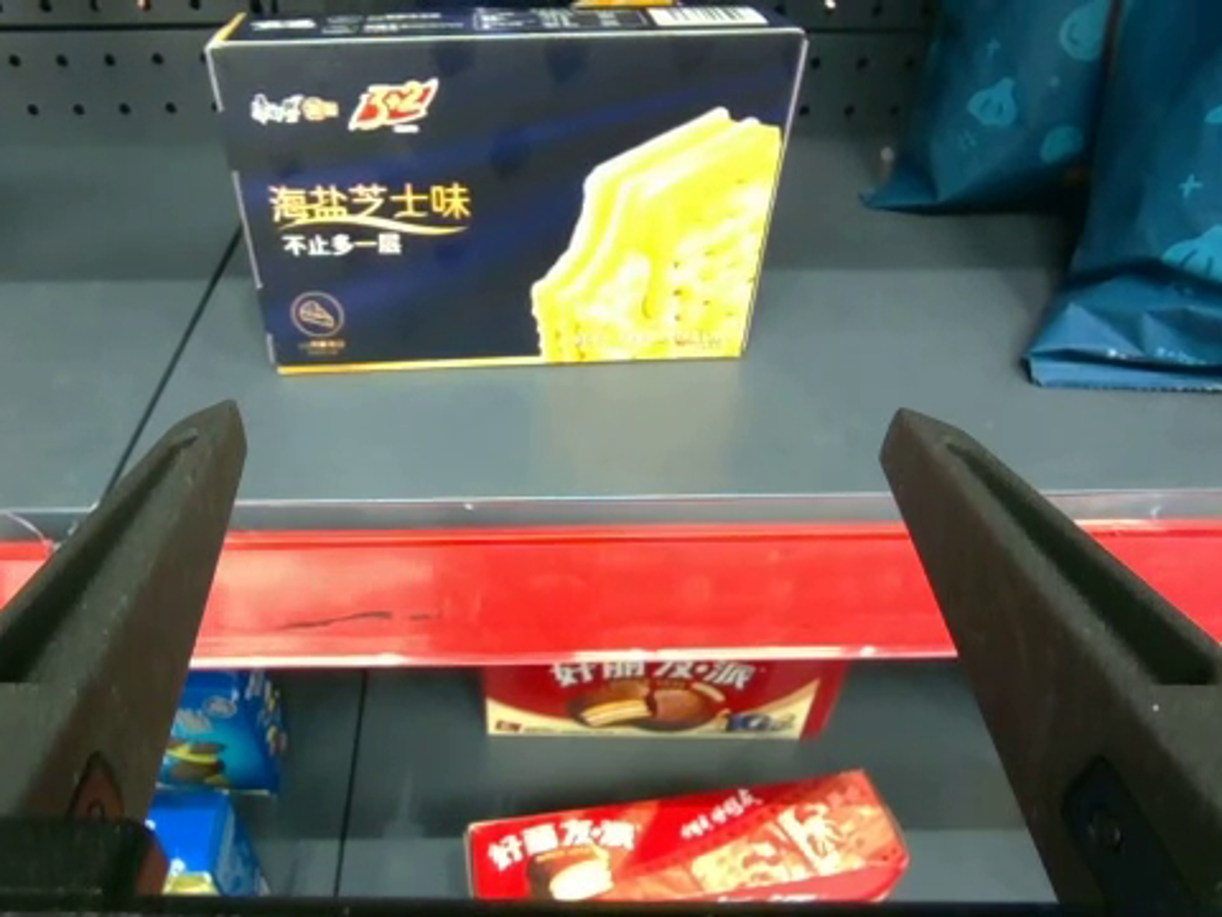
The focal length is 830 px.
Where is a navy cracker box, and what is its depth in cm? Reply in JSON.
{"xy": [505, 164], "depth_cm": 27.8}
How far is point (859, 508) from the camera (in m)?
0.26
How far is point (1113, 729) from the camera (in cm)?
7.6
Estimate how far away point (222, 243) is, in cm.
39.1
